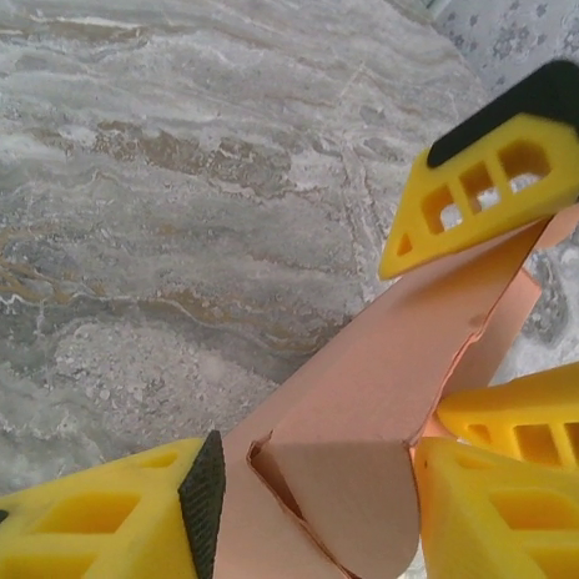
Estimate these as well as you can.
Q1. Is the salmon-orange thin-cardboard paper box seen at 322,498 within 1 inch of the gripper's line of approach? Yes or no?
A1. Yes

